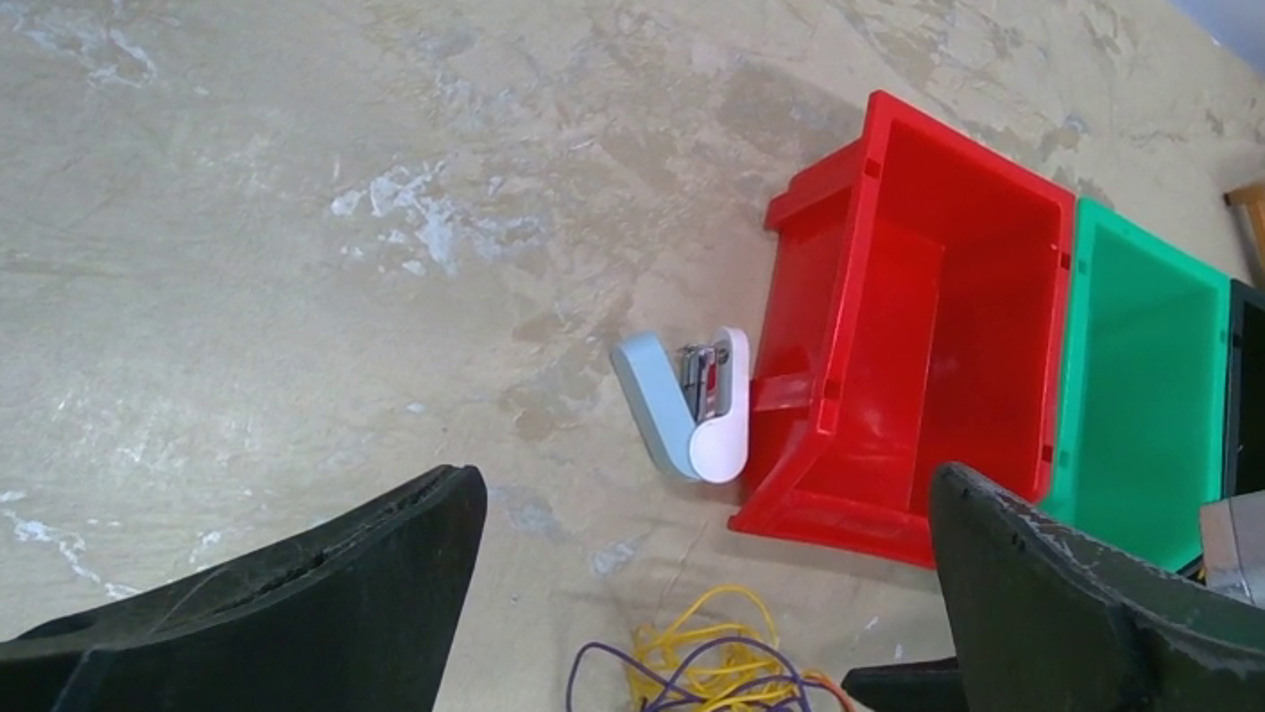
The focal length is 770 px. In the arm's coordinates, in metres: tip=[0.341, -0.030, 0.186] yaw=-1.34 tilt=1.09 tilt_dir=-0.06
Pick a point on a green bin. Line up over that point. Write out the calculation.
Green bin: pixel (1151, 300)
Going straight down, the gripper lands at: (508, 488)
Offset right in the image ≈ 0.335 m
Offset up in the image ≈ 0.104 m
Image right, in the arm's axes = (cos(yaw), sin(yaw)) = (cos(-1.34), sin(-1.34)) = (0.229, -0.973)
Image up, in the arm's axes = (-sin(yaw), cos(yaw)) = (0.973, 0.229)
Move = offset right × image right + offset up × image up = 0.335 × (0.229, -0.973) + 0.104 × (0.973, 0.229) = (0.178, -0.302) m
Goal = tip + move = (0.341, -0.030) + (0.178, -0.302) = (0.519, -0.332) m
Distance to move = √(0.178² + (-0.302)²) = 0.351 m
Lined up before moving (within 0.02 m)? 0.351 ≥ 0.02, so no
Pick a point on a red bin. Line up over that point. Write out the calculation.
Red bin: pixel (912, 325)
Going straight down, the gripper lands at: (508, 488)
Offset right in the image ≈ 0.200 m
Offset up in the image ≈ 0.085 m
Image right, in the arm's axes = (cos(yaw), sin(yaw)) = (cos(-1.34), sin(-1.34)) = (0.229, -0.973)
Image up, in the arm's axes = (-sin(yaw), cos(yaw)) = (0.973, 0.229)
Move = offset right × image right + offset up × image up = 0.200 × (0.229, -0.973) + 0.085 × (0.973, 0.229) = (0.129, -0.175) m
Goal = tip + move = (0.341, -0.030) + (0.129, -0.175) = (0.470, -0.205) m
Distance to move = √(0.129² + (-0.175)²) = 0.217 m
Lined up before moving (within 0.02 m)? 0.217 ≥ 0.02, so no
